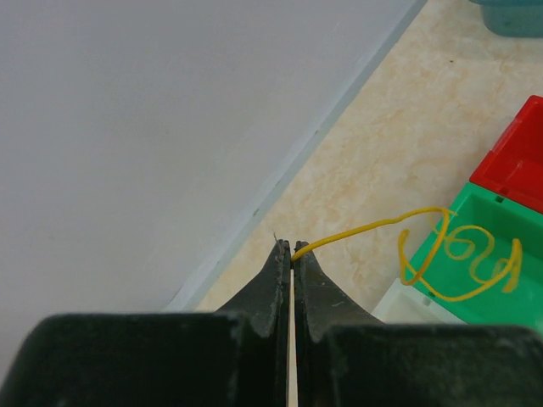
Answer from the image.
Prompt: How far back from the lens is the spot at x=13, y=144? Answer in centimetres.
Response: around 33.6 centimetres

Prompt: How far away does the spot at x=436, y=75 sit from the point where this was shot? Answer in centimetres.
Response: around 52.6 centimetres

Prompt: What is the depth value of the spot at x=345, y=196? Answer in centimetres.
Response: around 50.7 centimetres

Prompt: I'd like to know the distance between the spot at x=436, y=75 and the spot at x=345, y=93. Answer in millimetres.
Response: around 139 millimetres

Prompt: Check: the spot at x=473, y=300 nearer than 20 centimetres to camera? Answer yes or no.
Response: no

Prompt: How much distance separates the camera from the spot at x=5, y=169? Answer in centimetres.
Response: around 34.1 centimetres

